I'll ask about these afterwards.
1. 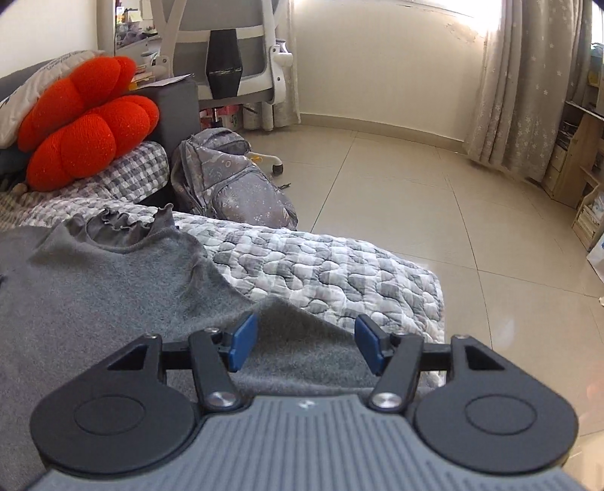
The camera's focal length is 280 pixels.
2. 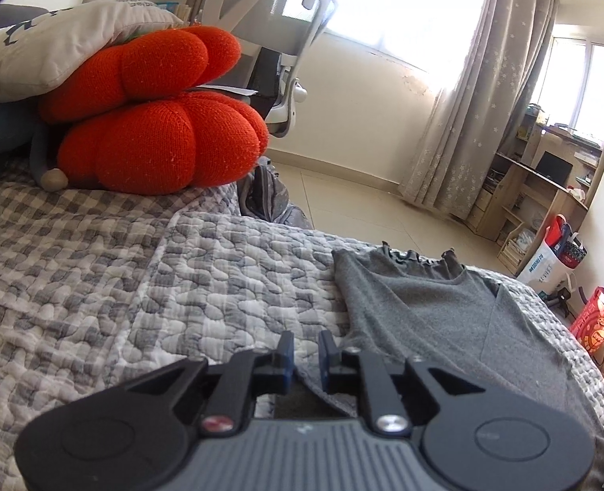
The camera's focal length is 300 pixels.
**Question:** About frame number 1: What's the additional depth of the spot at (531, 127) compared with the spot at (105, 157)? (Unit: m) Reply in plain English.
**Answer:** The distance from the camera to the spot at (531, 127) exceeds that to the spot at (105, 157) by 0.813 metres.

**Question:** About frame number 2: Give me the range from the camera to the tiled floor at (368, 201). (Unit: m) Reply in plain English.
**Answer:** The estimated depth of the tiled floor at (368, 201) from the camera is 1.940 metres.

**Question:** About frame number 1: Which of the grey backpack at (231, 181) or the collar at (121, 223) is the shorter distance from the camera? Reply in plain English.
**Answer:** For the grey backpack at (231, 181) versus the collar at (121, 223), closer to the camera is the collar.

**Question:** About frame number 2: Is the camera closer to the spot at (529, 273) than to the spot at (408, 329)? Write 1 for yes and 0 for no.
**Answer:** 0

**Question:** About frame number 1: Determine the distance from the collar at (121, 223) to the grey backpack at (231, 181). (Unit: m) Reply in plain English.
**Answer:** The straight-line distance between the collar at (121, 223) and the grey backpack at (231, 181) is 0.483 metres.

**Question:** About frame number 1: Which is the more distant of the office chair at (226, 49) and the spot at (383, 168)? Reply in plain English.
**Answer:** Of the office chair at (226, 49) and the spot at (383, 168), the camera is farther from the spot at (383, 168).

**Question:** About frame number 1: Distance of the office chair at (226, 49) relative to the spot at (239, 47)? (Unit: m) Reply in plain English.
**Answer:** The estimated distance from the office chair at (226, 49) to the spot at (239, 47) is 0.062 metres.

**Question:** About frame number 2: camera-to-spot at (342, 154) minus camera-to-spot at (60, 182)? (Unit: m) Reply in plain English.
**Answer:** The camera's distance to the spot at (342, 154) is greater than its distance to the spot at (60, 182) by 1.912 metres.

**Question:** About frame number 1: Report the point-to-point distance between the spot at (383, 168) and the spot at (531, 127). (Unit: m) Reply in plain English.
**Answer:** Measured point to point, the spot at (383, 168) and the spot at (531, 127) are 1.124 metres apart.

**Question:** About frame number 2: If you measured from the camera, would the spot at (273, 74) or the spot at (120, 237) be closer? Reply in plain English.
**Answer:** Of the spot at (273, 74) and the spot at (120, 237), the lower depth value goes to the spot at (120, 237).

